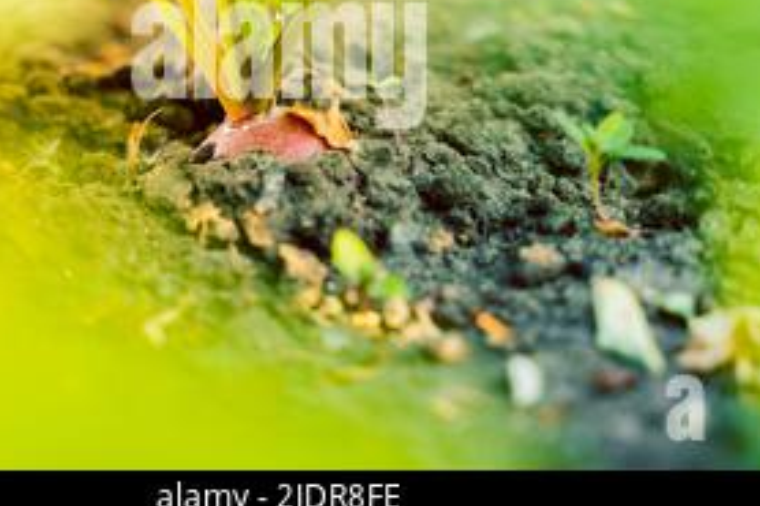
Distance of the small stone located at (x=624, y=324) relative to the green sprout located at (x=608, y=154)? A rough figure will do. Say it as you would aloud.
Seventy-seven millimetres
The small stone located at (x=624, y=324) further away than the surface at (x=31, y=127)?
No
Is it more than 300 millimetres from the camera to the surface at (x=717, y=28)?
Yes
